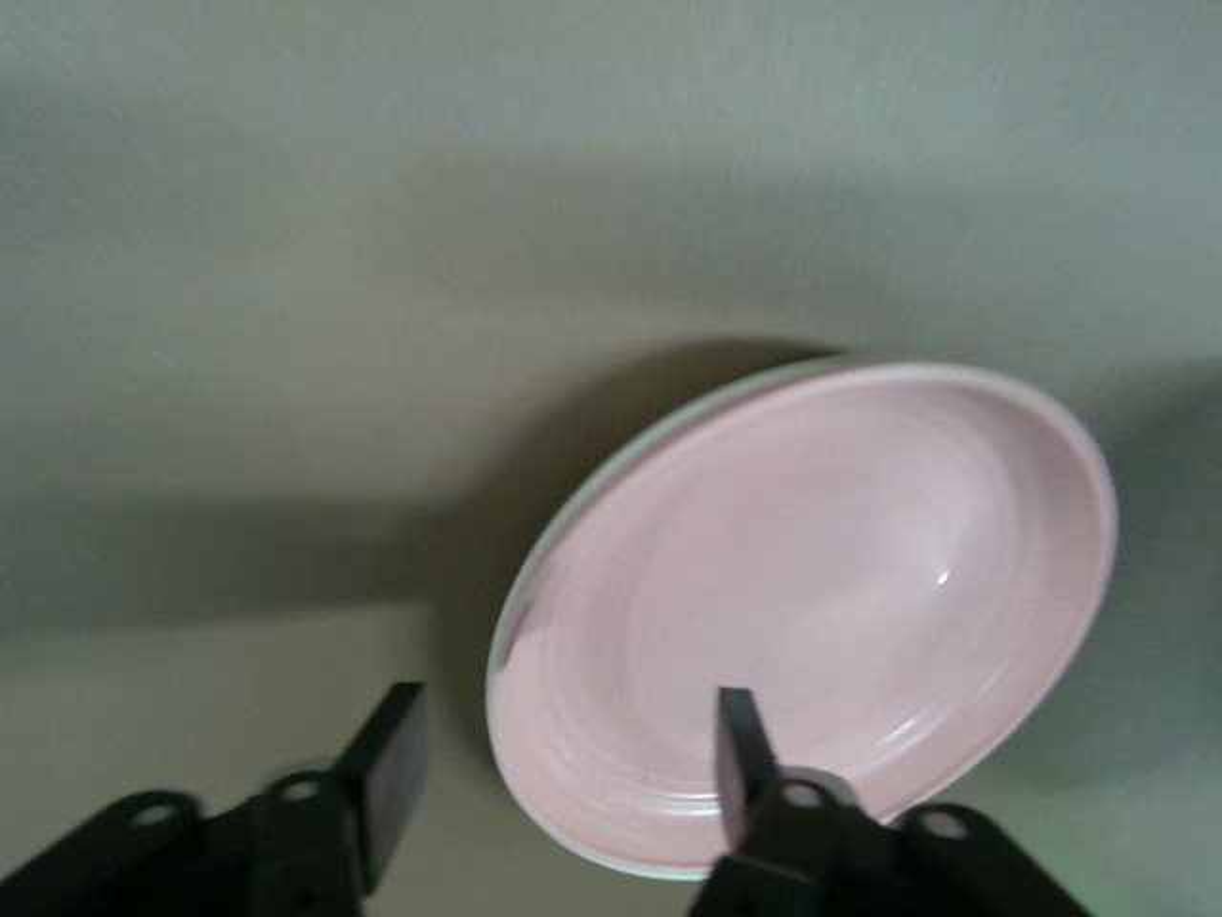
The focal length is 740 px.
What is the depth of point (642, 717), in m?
0.234
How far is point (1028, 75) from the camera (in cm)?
19.5
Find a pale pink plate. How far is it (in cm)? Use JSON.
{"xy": [841, 593], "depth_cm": 23.5}
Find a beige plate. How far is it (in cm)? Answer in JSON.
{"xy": [615, 467], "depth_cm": 18.5}
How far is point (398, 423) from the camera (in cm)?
19.3
